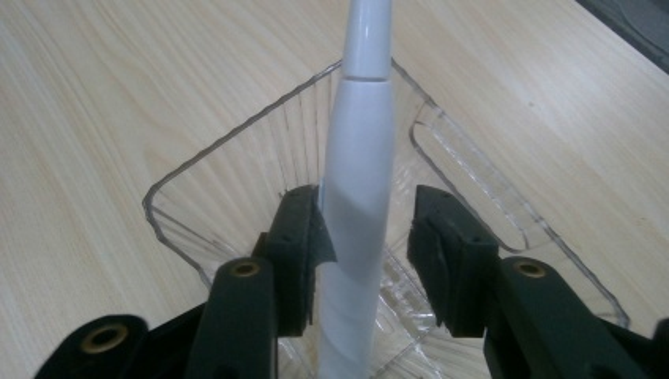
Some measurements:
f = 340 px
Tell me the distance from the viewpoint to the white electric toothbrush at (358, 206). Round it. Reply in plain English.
The camera is 4 inches from the white electric toothbrush at (358, 206).

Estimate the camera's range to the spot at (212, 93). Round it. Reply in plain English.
9 inches, roughly.

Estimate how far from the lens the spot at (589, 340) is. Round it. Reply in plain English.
Estimated at 2 inches.

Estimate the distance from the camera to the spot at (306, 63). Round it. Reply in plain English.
I'd estimate 10 inches.

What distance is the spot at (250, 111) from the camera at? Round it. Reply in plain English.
I'd say 9 inches.

